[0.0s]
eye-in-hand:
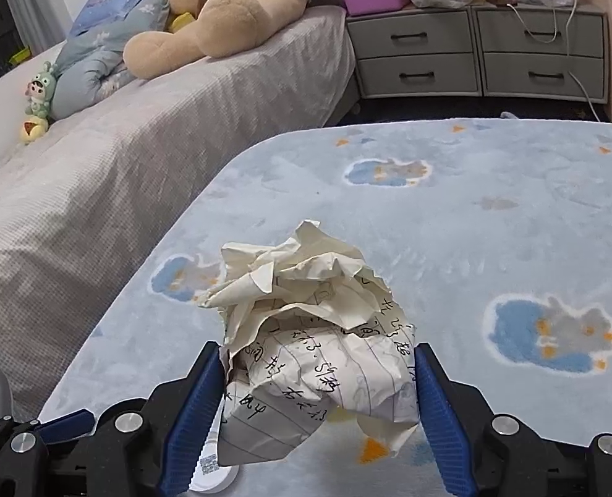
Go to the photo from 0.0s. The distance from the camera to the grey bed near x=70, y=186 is 52 cm.
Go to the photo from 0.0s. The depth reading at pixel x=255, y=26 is 85 cm.
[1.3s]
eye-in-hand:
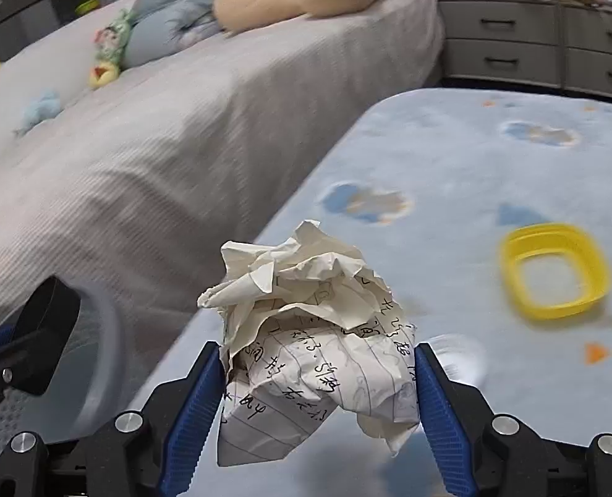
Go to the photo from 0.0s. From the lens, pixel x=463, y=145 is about 36 cm away.
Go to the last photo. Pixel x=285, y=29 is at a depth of 88 cm.
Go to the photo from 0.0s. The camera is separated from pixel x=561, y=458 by 6 cm.
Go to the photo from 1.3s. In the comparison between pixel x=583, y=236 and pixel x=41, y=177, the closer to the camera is pixel x=583, y=236.
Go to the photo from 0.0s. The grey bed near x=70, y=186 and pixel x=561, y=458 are 65 cm apart.
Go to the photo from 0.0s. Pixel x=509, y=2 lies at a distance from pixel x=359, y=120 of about 77 cm.
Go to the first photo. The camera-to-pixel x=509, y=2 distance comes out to 93 cm.
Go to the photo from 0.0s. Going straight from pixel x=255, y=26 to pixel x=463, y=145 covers 74 cm.
